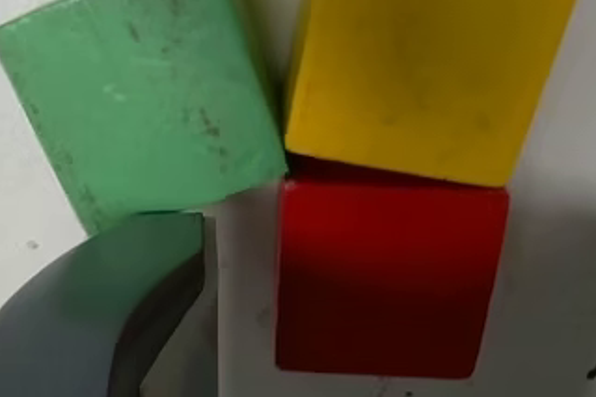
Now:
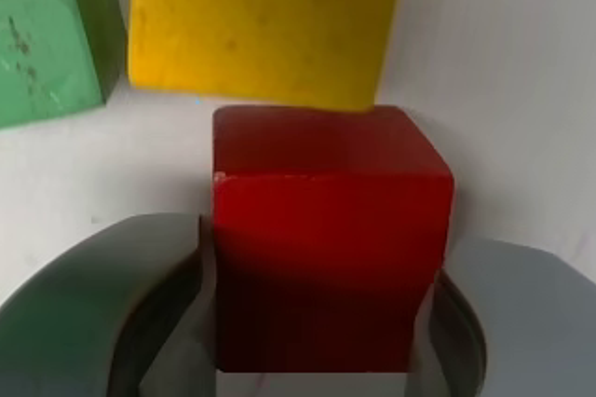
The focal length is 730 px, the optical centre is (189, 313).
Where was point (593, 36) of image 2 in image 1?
out of view
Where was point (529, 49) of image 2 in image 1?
out of view
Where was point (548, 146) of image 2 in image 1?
out of view
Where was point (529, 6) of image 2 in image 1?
out of view
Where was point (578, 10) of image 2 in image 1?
out of view
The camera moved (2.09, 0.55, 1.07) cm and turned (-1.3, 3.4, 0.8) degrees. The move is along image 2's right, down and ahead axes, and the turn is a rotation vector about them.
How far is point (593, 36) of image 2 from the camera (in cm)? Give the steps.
Match in image 1: out of view, so can't triangulate
Depth: about 14.6 cm
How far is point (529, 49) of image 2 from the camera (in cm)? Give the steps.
Match in image 1: out of view, so can't triangulate
Depth: about 14.8 cm
